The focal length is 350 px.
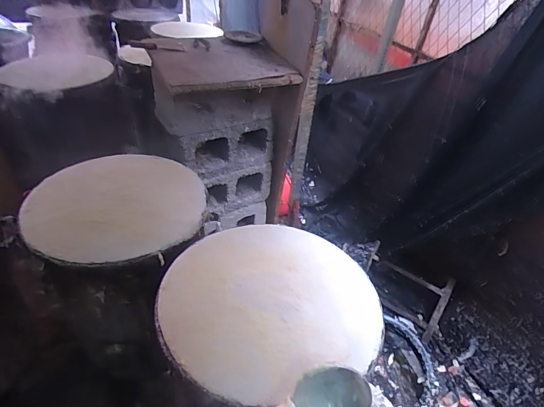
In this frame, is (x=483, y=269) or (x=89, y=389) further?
(x=483, y=269)

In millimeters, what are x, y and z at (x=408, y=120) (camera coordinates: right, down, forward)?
(580, -352, 1487)

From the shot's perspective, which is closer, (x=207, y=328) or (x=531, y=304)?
(x=207, y=328)

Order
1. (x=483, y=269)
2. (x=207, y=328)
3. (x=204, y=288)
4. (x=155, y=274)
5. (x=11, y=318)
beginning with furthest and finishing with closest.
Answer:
1. (x=483, y=269)
2. (x=11, y=318)
3. (x=155, y=274)
4. (x=204, y=288)
5. (x=207, y=328)

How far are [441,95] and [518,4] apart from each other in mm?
358

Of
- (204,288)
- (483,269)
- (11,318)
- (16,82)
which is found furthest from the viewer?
(483,269)

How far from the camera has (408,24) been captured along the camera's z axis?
161.9 centimetres

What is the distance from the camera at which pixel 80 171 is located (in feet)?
2.81

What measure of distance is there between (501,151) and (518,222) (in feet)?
0.74

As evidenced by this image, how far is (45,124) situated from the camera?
3.725 feet

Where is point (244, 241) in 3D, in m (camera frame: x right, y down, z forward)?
(-0.056, 0.078, 0.722)

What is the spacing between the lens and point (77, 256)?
0.66 m

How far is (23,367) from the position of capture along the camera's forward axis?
0.93 m

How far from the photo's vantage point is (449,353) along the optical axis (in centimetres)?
142.7

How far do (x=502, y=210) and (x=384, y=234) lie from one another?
54.9cm

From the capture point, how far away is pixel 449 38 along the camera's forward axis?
1428mm

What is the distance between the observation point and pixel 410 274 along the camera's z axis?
5.136 feet

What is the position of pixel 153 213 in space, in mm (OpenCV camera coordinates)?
(-258, 21, 760)

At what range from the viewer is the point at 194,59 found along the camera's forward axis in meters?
1.16

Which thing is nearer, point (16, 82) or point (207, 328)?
point (207, 328)

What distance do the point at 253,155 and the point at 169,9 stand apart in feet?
4.33

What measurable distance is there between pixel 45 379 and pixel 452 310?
1.45m

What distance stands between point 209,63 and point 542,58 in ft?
3.16
